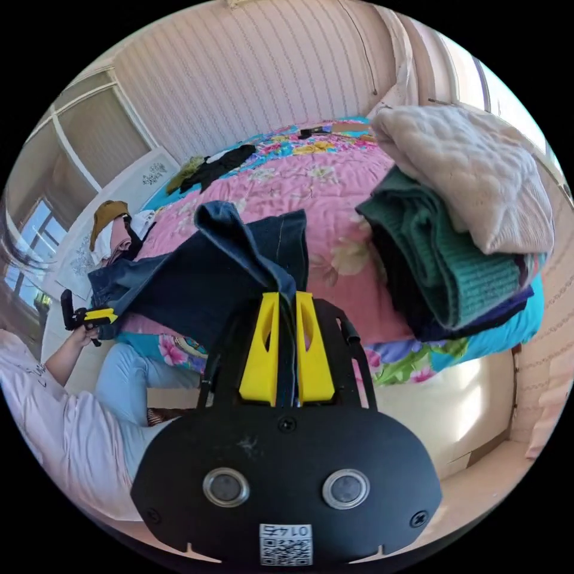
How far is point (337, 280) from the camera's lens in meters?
0.31

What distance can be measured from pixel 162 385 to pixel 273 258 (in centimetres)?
78.1

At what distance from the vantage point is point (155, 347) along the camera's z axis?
421 millimetres

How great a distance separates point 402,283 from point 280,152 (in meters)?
1.00

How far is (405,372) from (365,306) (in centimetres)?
15.1

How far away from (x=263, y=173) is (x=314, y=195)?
0.33 meters

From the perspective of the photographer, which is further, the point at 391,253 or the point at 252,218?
the point at 252,218

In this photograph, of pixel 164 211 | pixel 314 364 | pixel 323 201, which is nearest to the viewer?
pixel 314 364

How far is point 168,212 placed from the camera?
2.641 ft

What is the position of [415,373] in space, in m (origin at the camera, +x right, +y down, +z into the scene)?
(0.243, 0.153, 0.238)

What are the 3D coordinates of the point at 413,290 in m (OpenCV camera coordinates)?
(0.168, -0.002, 0.185)

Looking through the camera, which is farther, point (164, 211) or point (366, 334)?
point (164, 211)

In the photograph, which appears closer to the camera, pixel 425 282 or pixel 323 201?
pixel 425 282

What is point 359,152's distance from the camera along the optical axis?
0.56 metres

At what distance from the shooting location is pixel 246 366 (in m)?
0.07

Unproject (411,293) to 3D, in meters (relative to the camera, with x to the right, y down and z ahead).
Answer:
(0.167, 0.002, 0.187)

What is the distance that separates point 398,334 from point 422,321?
0.06 metres

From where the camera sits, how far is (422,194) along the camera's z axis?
0.422ft

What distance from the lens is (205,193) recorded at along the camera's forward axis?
0.71 m

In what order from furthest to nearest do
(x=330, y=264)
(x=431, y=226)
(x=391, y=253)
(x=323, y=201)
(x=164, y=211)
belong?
1. (x=164, y=211)
2. (x=323, y=201)
3. (x=330, y=264)
4. (x=391, y=253)
5. (x=431, y=226)

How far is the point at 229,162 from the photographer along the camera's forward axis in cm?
87.4

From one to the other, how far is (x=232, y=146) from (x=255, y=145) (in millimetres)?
629

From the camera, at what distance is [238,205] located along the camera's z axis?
0.55 metres
